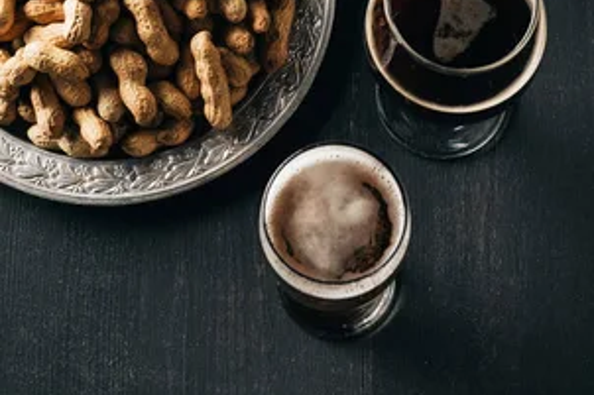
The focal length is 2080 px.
Say how far the beer foam head at (335, 213) is from the glass base at (437, 128). Measure in centimeters.
Answer:
8.5
How far off is the beer foam head at (335, 213) from whoever took this picture? Measure in centimeters.
Answer:
96.9
How far is the roasted peanut at (211, 81) from the spot at (547, 234)? Measure in centimeters.
Answer:
18.4
depth of the spot at (429, 95)
Measure in centimeters.
Answer:
94.1
